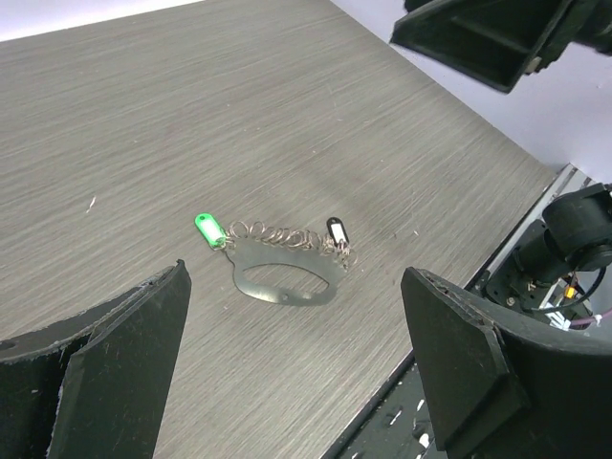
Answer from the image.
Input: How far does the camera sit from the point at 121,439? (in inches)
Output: 4 inches
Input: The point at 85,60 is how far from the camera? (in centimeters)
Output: 56 centimeters
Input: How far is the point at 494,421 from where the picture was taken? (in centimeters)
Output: 8 centimeters
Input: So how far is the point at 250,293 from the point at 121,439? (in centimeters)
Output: 33 centimeters
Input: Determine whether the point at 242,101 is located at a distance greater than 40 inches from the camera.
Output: no
